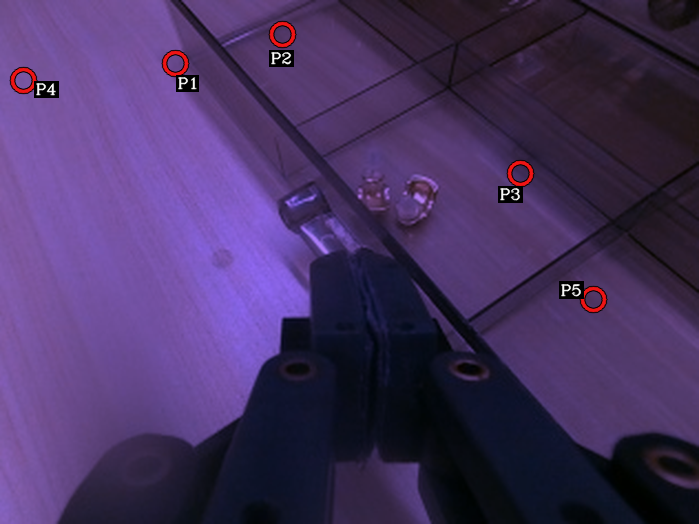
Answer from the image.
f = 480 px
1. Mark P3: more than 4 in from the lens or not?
Yes
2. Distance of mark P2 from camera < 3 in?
No
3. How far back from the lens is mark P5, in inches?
4.9
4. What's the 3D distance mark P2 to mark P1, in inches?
1.6
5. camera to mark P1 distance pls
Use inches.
6.8
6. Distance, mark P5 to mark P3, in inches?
1.7
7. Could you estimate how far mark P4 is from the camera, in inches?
6.7
